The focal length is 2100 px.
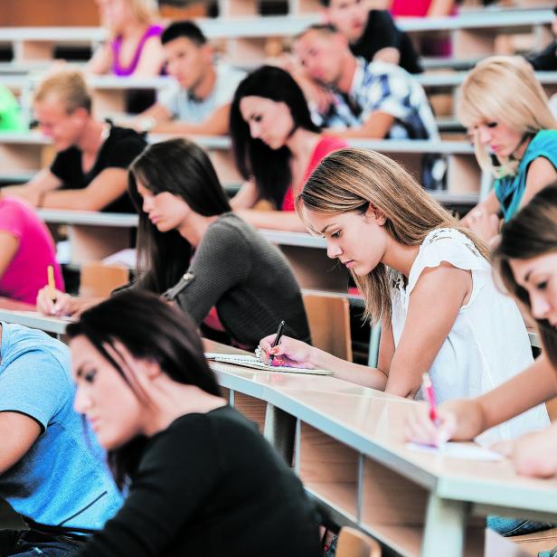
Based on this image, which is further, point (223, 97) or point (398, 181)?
point (223, 97)

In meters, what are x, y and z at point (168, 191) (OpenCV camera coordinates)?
(-0.34, -0.27, 6.47)

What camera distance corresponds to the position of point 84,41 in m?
16.4

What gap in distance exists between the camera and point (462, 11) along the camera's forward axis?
1338 centimetres

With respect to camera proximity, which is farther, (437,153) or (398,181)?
(437,153)

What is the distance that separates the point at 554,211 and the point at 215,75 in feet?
27.7

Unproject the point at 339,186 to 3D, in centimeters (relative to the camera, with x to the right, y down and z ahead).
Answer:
(13, -20, 458)

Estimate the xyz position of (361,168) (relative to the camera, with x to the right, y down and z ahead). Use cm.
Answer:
(18, -24, 461)

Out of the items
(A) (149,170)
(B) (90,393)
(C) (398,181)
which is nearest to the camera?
(B) (90,393)

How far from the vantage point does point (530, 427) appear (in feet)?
14.6

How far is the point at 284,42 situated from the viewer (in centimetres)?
1386

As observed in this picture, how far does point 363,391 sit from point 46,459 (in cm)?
65

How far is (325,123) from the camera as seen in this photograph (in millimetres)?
10609

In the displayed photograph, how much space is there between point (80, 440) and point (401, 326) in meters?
1.05

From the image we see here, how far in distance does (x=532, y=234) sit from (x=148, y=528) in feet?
2.45

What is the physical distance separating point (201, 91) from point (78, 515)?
7289 mm

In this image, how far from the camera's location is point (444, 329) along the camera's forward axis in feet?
14.9

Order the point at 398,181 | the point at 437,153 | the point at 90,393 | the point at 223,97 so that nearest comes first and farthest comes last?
the point at 90,393 < the point at 398,181 < the point at 437,153 < the point at 223,97

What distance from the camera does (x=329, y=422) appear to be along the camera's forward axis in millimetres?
3547

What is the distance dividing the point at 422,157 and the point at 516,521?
5382 mm

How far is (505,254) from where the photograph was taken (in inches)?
123

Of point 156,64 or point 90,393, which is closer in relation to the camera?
point 90,393

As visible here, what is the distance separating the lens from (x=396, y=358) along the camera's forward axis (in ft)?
15.1
